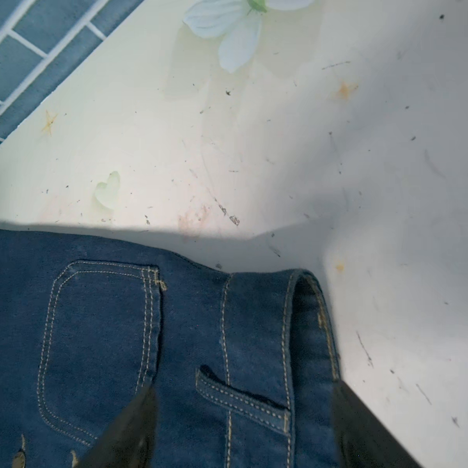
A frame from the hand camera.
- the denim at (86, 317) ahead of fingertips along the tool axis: 10.6cm
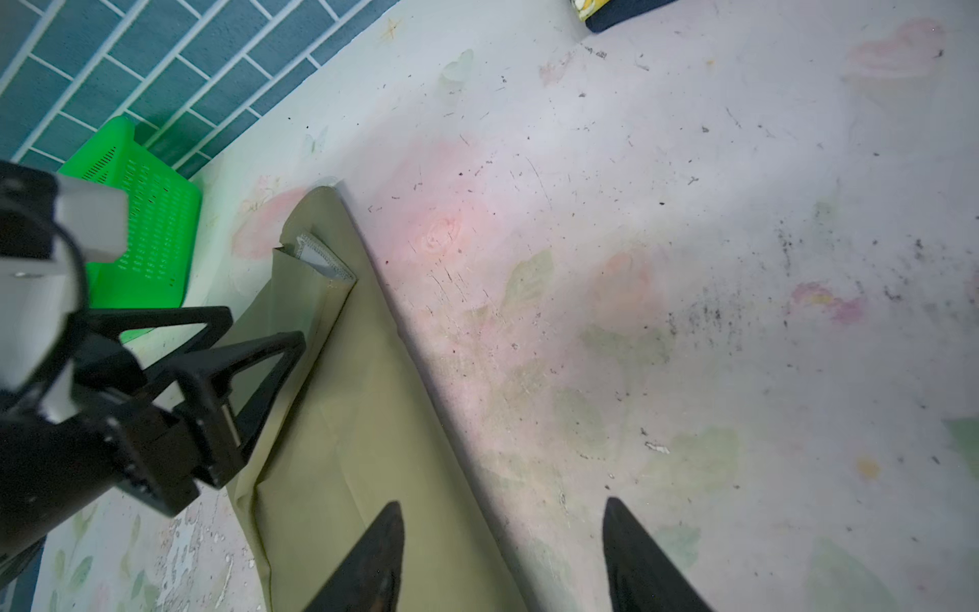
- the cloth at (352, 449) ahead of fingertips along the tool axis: 13.2cm
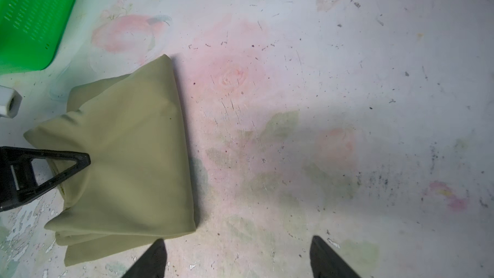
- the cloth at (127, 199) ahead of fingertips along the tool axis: 11.4cm
